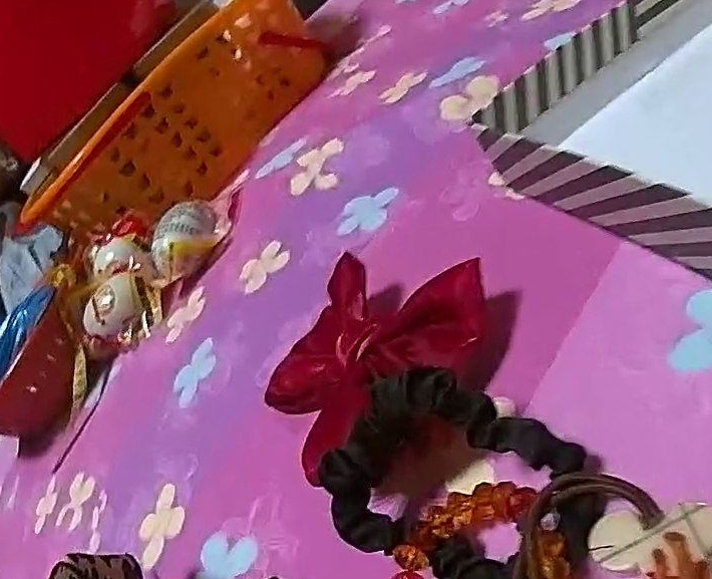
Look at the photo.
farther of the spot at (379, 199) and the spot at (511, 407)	the spot at (379, 199)
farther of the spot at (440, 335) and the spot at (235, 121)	the spot at (235, 121)
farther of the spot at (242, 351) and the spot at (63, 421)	the spot at (63, 421)
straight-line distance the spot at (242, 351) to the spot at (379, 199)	10.2 cm
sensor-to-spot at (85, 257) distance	45.8 cm
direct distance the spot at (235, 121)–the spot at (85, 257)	17.0 cm
